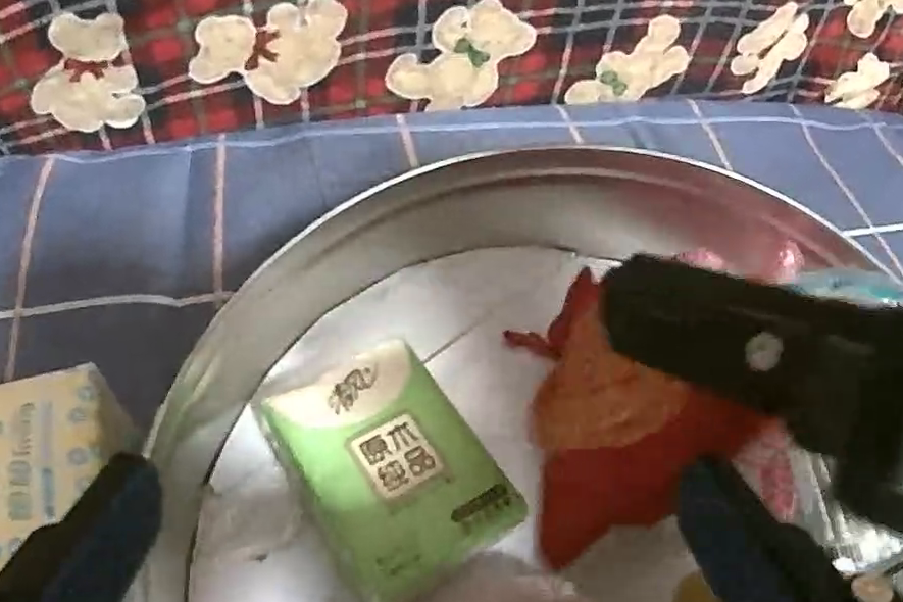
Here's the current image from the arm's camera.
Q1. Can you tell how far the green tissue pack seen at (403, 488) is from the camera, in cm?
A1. That's 16.1 centimeters.

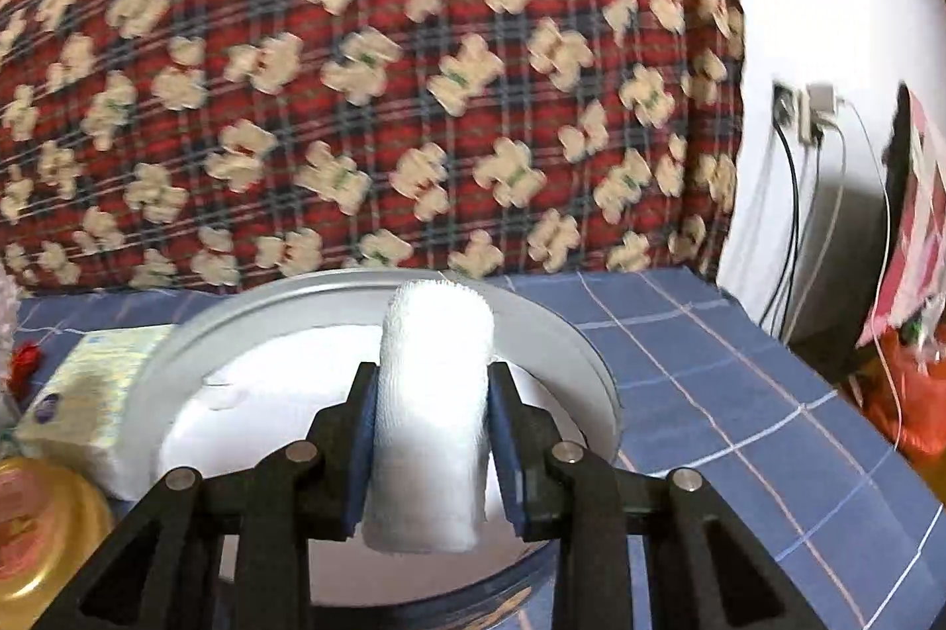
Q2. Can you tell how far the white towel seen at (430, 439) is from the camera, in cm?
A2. That's 9.3 centimeters.

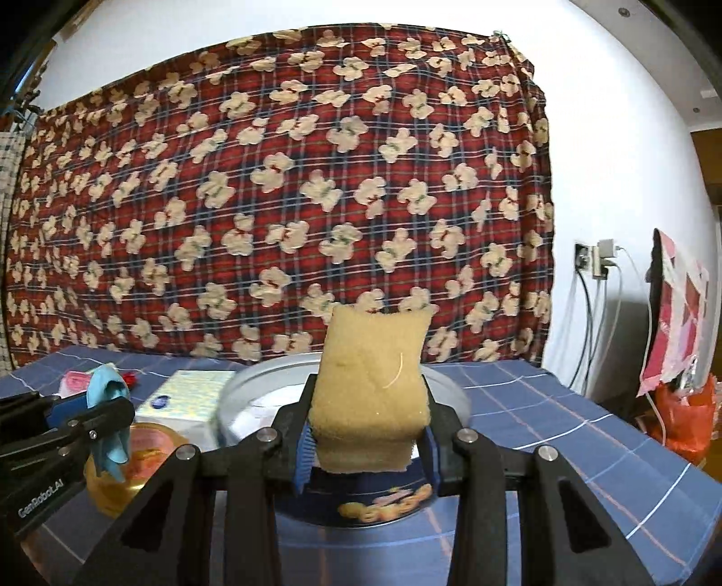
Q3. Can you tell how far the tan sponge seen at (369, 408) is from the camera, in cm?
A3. That's 8.3 centimeters.

